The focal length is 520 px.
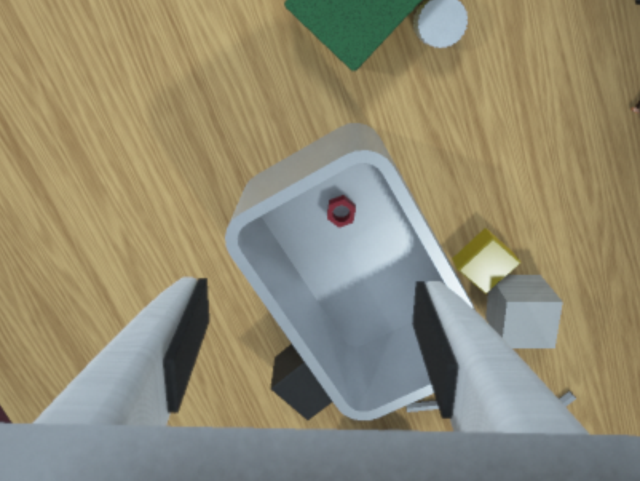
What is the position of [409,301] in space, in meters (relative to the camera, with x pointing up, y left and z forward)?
(-0.045, -0.069, 0.409)

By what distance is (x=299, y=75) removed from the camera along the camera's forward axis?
1.116 ft

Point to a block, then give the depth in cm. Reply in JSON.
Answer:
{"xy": [485, 261], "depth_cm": 37.5}

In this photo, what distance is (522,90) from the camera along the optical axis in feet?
1.129

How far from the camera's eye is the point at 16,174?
1.214 feet

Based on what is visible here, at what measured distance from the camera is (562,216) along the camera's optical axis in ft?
1.255

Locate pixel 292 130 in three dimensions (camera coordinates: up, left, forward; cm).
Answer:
(7.8, 1.9, 35.6)

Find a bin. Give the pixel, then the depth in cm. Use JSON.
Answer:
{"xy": [343, 269], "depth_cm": 39.8}

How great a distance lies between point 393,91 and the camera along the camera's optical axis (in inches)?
13.57

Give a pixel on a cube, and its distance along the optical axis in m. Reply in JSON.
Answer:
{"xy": [297, 384], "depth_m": 0.395}

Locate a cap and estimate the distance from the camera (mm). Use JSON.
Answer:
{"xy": [441, 21], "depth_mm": 309}

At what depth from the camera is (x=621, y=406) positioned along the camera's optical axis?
1.488 ft

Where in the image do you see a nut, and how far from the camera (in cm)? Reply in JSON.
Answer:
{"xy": [343, 219], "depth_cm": 37.4}

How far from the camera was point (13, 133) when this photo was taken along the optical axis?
35.7 centimetres

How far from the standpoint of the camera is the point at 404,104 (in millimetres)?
348

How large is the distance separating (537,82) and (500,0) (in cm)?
6.0
